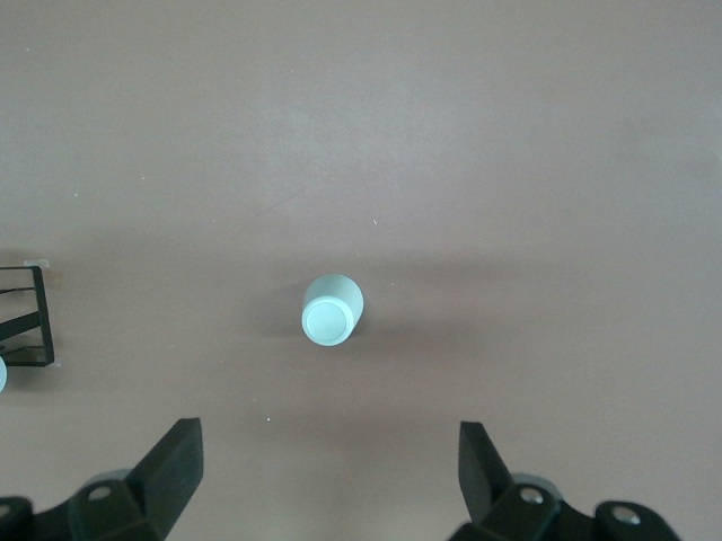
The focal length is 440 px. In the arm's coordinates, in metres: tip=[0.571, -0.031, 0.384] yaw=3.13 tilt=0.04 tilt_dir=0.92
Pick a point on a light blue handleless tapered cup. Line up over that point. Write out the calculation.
Light blue handleless tapered cup: at (334, 298)
Spot straight below the gripper: (360, 273)
Gap right in the image ≈ -0.026 m
Gap up in the image ≈ -0.012 m
Image right, in the arm's axes = (cos(yaw), sin(yaw)) = (cos(3.13), sin(3.13)) = (-1.000, 0.012)
Image up, in the arm's axes = (-sin(yaw), cos(yaw)) = (-0.012, -1.000)
Move = gap right · image right + gap up · image up = -0.026 · (-1.000, 0.012) + (-0.012) · (-0.012, -1.000) = (0.026, 0.012) m
Goal = tip + move = (0.571, -0.031) + (0.026, 0.012) = (0.597, -0.019) m
Distance to move = √(0.026² + 0.012²) = 0.029 m
Lined up before the move (within 0.02 m)? 0.029 ≥ 0.02, so no
